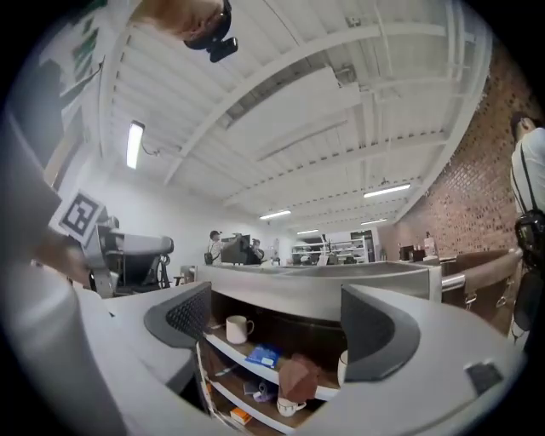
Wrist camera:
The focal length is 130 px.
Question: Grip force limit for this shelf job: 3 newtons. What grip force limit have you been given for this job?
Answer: 3 newtons

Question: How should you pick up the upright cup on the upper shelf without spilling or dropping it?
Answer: Grip it gently and keep it upright.

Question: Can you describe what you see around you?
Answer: I'm in a large room with a white ceiling, bright strip lights and a brick wall on the right. In front of me, between my gripper's jaws, are shelves holding mugs, a blue packet and other small items. A person is standing at the right edge of the view.

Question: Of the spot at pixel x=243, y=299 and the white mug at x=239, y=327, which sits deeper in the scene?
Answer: the white mug at x=239, y=327

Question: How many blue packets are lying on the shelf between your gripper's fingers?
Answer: One

